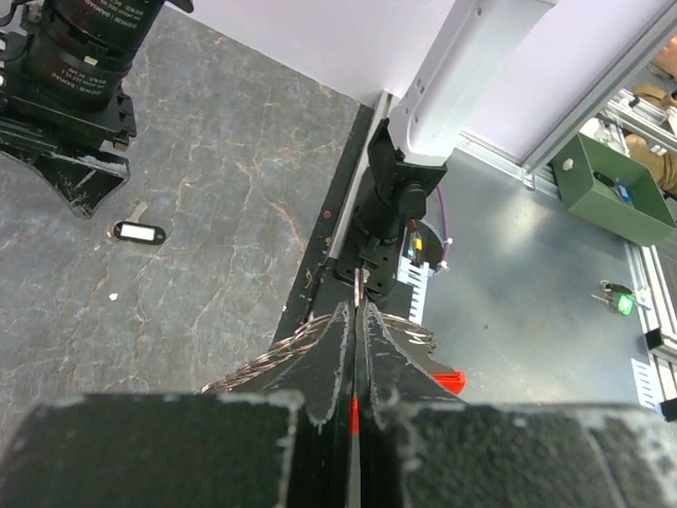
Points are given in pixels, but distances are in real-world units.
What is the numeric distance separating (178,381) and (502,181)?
0.60 meters

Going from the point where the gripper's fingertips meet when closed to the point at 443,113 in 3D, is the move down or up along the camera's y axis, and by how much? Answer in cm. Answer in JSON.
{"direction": "up", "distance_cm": 14.7}

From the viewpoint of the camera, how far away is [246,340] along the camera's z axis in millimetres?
450

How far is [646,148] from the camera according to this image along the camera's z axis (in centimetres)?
115.9

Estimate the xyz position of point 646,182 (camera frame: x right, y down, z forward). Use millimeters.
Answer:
(609, -141, 865)

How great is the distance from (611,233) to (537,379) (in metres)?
0.41

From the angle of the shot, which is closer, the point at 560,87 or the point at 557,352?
the point at 557,352

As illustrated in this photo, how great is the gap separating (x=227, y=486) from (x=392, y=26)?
76.1 centimetres

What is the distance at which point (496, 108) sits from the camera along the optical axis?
746 millimetres

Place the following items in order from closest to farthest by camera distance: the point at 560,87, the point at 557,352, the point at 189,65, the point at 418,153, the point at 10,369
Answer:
the point at 10,369 < the point at 418,153 < the point at 557,352 < the point at 189,65 < the point at 560,87

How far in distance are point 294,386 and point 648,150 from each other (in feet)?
4.57

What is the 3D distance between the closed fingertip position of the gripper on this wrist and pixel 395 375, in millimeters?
62

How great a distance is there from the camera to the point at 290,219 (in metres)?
0.55

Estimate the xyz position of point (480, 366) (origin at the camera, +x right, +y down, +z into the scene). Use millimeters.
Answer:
(169, 134, 532)

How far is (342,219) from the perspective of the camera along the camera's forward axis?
0.58 m

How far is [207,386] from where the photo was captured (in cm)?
40.7

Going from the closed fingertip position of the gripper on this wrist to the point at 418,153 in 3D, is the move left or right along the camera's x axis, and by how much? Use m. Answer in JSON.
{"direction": "right", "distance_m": 0.072}

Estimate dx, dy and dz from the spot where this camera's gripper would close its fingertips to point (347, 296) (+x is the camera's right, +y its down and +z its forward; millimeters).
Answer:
(4, 30, 370)

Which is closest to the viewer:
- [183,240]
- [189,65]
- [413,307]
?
[183,240]

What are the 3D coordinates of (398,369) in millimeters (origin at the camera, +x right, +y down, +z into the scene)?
(12, 23, 91)

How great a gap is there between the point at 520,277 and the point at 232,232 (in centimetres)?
40.8

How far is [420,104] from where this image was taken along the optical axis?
41.7 centimetres

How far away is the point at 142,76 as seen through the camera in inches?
23.40

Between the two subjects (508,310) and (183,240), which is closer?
(183,240)

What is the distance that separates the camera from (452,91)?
1.292 ft

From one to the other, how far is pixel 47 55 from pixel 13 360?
0.23 metres

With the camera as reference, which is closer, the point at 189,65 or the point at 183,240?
the point at 183,240
